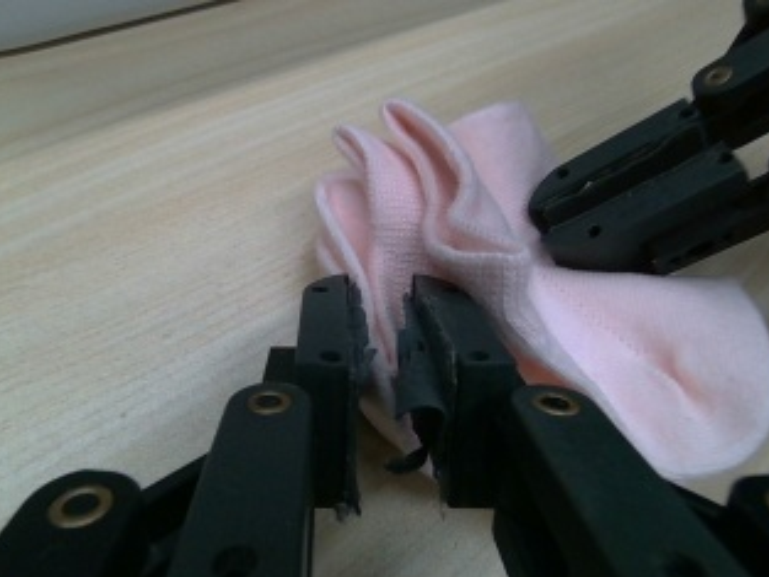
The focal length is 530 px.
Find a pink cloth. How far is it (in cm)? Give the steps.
Location: (654, 342)
Endpoints: (320, 260), (755, 308)
Size in pixels = √((755 − 320)² + (308 − 260)²) = 438 px
True size ≈ 8.1 cm
Depth = focal length × true size / size in pixels = 530 × 8.1 / 438 = 9.8 cm
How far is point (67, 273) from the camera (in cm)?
12.0
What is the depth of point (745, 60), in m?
0.11
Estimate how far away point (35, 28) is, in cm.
15.6
